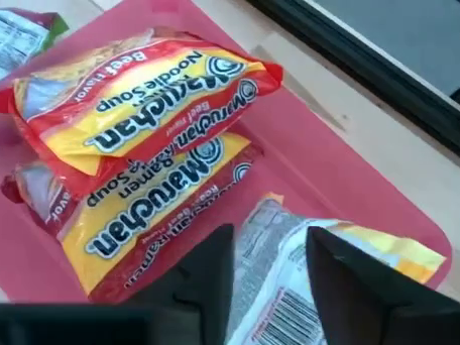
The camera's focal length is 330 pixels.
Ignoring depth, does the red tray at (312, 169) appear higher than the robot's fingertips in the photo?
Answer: yes
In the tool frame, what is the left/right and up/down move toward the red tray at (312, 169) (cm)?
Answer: right: 4.4 centimetres; down: 2.4 centimetres
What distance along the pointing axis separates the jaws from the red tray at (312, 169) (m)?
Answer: around 0.145 metres
